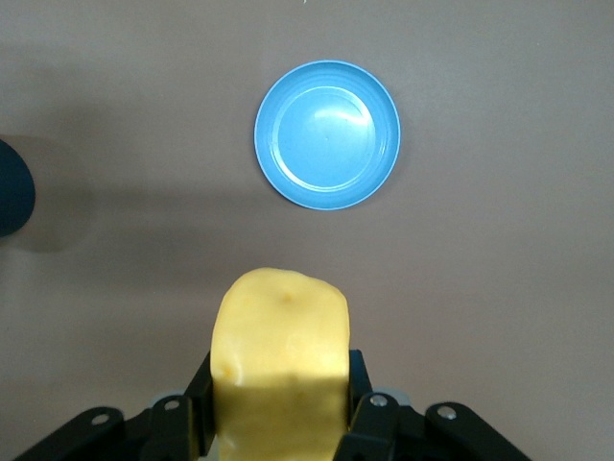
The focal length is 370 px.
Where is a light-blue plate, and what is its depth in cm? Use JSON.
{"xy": [327, 133], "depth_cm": 51.4}
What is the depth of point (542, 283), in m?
0.562
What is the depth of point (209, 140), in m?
0.525
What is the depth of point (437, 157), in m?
0.524
